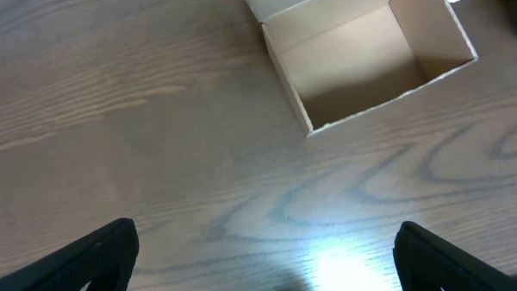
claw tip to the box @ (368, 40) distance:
381 mm
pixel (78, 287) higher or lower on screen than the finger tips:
lower
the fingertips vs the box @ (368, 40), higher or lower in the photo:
lower
